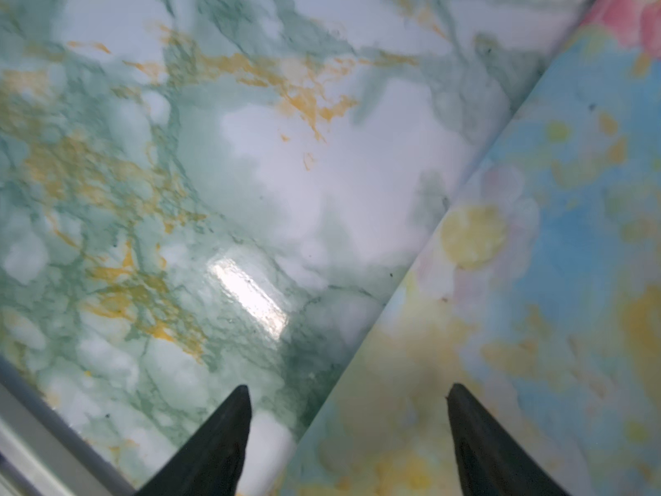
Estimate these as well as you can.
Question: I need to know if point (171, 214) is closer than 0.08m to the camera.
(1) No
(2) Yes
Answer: (1) No

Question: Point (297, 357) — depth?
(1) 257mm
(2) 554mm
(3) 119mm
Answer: (3) 119mm

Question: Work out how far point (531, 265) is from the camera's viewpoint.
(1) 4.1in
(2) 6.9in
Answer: (1) 4.1in

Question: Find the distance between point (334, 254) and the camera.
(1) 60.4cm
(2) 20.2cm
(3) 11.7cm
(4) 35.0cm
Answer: (3) 11.7cm

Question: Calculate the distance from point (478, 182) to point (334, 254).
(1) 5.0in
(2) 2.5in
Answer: (2) 2.5in

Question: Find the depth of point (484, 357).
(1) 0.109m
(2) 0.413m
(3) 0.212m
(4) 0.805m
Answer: (1) 0.109m

